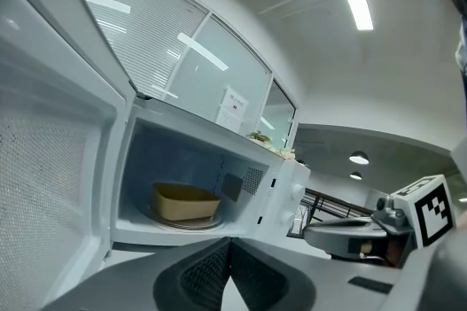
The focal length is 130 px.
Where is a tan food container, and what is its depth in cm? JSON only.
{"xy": [183, 202], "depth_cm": 25.8}
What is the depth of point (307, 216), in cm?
51.9
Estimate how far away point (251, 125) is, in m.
1.59
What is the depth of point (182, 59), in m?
0.90
